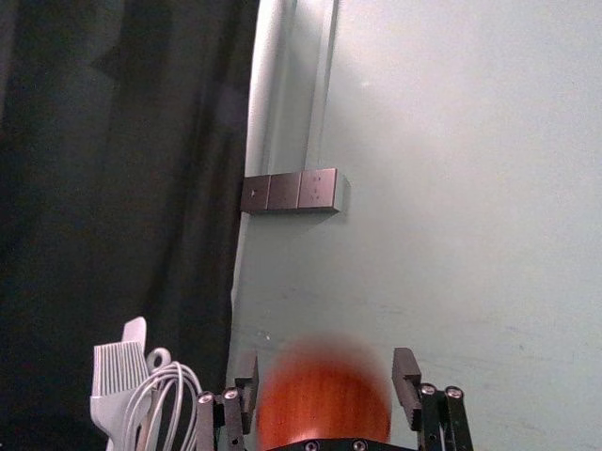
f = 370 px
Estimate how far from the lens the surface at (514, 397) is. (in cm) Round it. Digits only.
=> 56
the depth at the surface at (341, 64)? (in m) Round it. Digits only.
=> 0.84
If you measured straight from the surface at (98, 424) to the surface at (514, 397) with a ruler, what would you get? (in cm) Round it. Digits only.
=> 59
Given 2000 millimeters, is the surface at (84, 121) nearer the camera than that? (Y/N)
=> Y
